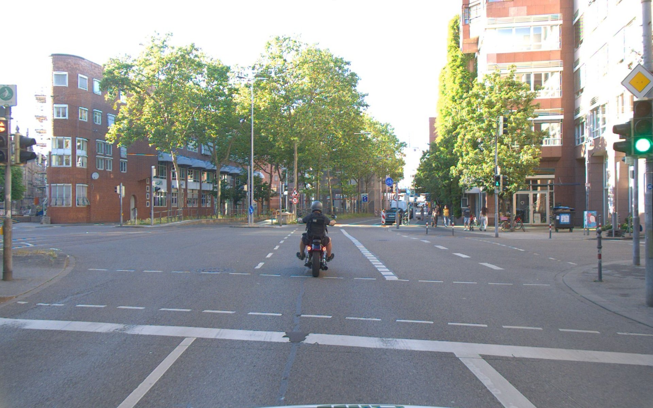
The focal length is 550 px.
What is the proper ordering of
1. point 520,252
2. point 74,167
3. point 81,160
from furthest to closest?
point 81,160
point 74,167
point 520,252

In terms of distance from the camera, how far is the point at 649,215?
28.7m

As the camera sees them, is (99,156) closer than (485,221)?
No

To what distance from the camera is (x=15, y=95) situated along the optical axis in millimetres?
10978

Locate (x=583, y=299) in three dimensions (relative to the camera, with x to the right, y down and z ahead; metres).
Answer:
(4.28, 1.60, 9.34)

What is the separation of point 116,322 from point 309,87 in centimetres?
4735

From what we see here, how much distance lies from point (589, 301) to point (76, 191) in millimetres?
60662

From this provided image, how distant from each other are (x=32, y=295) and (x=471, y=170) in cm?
2937

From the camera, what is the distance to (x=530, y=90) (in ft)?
139

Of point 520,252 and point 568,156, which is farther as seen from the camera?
point 568,156

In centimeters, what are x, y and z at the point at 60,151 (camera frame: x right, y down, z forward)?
(-2940, -512, 5953)

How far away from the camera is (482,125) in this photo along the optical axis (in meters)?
37.8

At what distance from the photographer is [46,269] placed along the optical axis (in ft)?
41.9

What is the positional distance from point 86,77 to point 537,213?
163 ft

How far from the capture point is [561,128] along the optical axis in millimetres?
42658

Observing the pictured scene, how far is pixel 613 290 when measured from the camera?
10137mm

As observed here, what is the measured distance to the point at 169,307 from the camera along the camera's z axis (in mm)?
8323

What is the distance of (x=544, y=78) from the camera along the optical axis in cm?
4491

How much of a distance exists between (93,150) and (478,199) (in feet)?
141

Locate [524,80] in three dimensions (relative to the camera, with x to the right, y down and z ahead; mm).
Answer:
(15908, -9469, 45207)

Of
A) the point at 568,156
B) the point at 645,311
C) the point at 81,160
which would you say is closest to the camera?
the point at 645,311

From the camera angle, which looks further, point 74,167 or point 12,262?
point 74,167

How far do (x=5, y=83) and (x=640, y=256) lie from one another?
17218 mm
